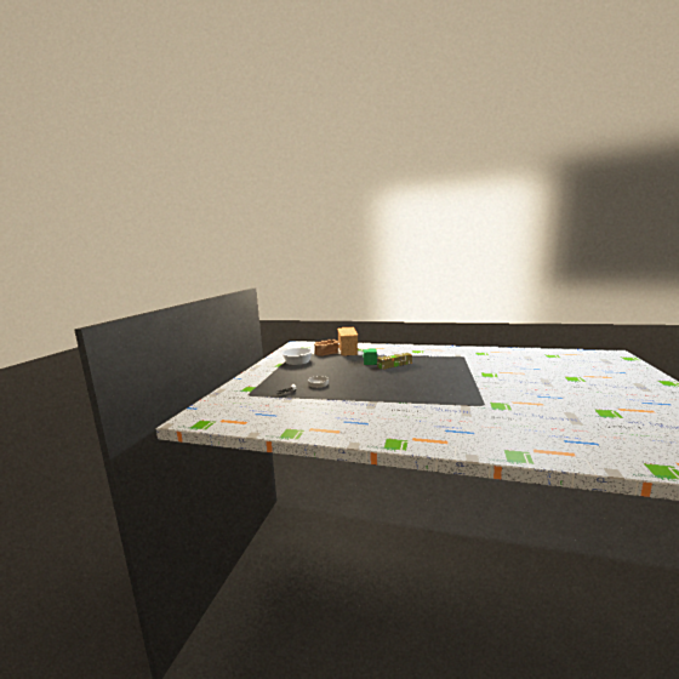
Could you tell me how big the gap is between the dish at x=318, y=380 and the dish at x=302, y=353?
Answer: 15.7 cm
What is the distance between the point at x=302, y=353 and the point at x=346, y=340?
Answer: 15.6 cm
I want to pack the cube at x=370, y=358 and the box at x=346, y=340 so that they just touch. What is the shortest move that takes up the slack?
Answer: 7.3 cm
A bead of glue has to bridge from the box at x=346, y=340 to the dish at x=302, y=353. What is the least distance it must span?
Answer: 9.9 cm
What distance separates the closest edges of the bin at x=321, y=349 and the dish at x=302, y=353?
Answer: 3.3 cm
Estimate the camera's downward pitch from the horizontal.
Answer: 14 degrees
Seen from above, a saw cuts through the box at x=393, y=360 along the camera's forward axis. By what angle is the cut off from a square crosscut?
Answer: 26 degrees
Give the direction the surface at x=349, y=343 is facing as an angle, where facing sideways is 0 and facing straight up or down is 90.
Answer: 0 degrees
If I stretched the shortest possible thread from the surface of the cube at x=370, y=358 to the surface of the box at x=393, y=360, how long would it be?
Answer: 2.0 cm
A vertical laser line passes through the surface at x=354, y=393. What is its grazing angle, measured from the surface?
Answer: 90 degrees
